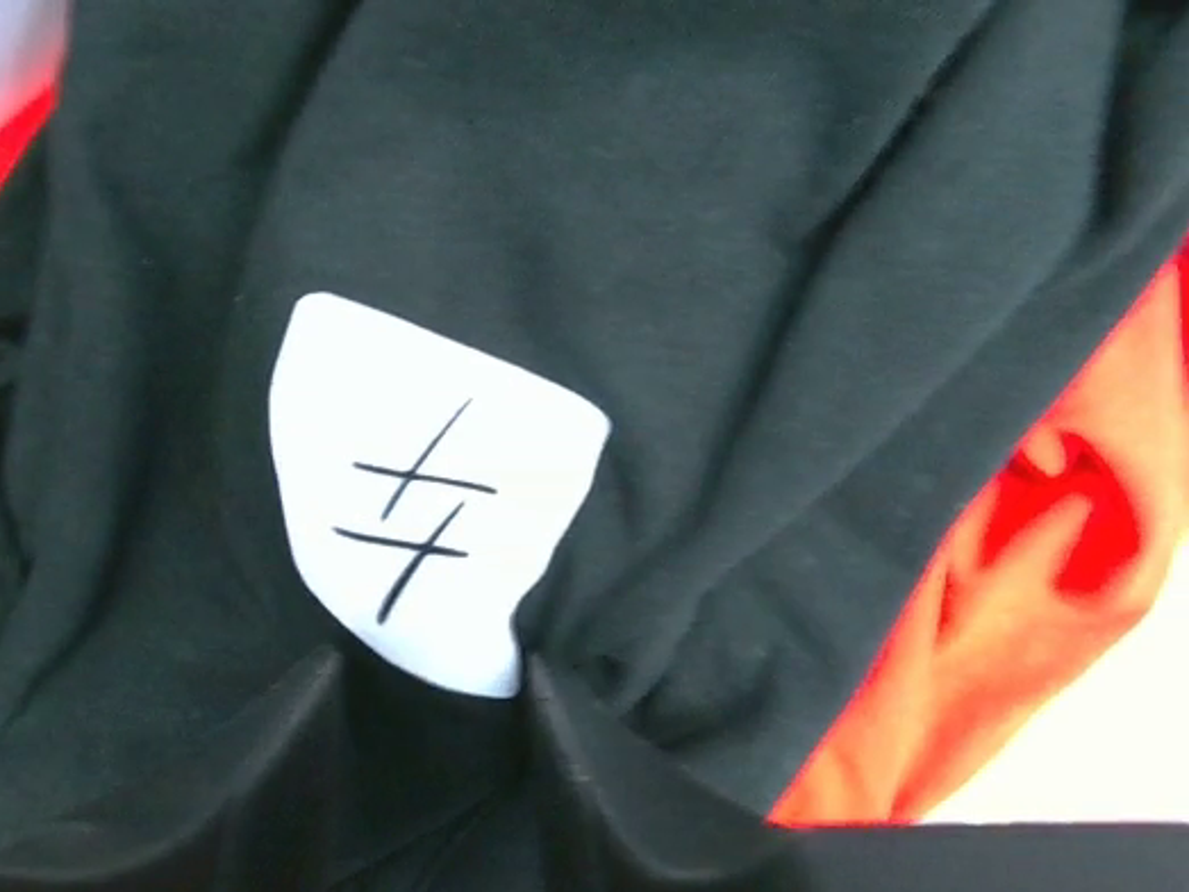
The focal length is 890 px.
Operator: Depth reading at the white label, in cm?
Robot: 11.8
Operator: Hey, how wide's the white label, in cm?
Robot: 4.1
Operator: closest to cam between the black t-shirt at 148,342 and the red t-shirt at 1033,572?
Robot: black t-shirt
